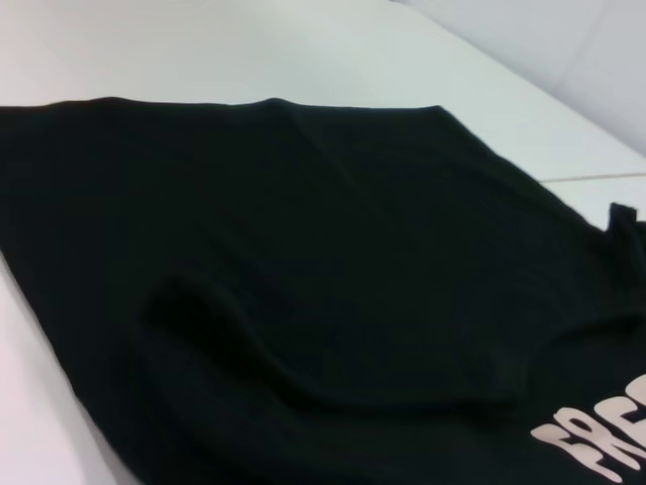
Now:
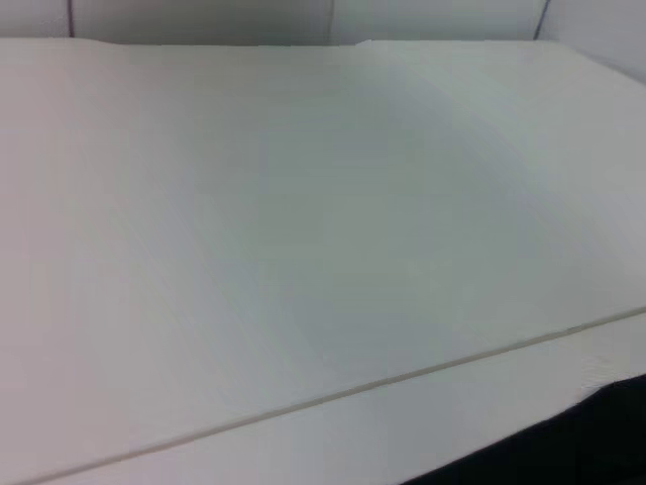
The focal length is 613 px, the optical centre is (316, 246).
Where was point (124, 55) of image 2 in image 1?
out of view
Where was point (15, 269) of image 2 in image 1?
out of view
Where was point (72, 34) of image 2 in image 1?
out of view
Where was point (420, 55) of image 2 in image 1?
out of view
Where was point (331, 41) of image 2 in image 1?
out of view
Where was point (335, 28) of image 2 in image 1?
out of view
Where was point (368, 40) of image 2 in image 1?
out of view
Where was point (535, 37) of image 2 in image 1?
out of view
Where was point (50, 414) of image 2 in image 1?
out of view
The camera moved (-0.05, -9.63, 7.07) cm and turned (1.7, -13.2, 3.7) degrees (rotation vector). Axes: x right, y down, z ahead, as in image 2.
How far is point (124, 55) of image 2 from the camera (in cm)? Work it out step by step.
Same point in image 1: out of view, so can't triangulate
Estimated depth ~ 71.9 cm
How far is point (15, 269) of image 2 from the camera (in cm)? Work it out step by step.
Same point in image 1: out of view, so can't triangulate
Estimated depth ~ 38.9 cm
